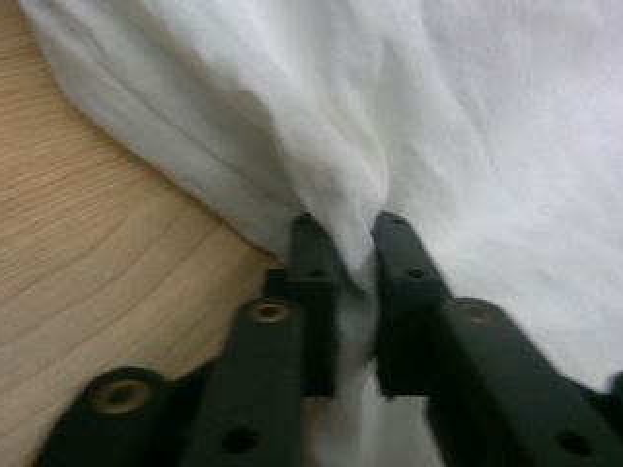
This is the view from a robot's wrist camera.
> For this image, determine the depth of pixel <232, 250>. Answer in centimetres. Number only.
11.0
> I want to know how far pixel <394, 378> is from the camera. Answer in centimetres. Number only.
8.0
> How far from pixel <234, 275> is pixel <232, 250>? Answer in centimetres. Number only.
0.7
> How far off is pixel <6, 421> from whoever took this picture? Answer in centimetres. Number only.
9.3
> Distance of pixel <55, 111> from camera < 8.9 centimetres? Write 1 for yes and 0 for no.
0
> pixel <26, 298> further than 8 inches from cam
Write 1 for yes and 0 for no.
0
